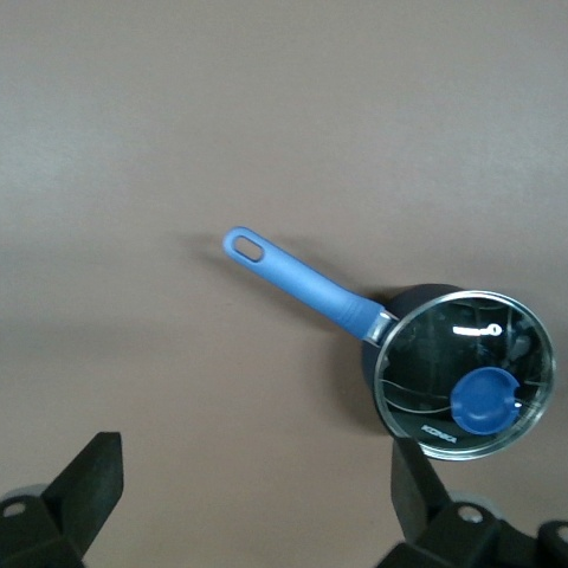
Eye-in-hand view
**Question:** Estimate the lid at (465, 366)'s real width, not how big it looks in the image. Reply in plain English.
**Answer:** To fit around the lid at (465, 366), the fingers should spread 16.6cm.

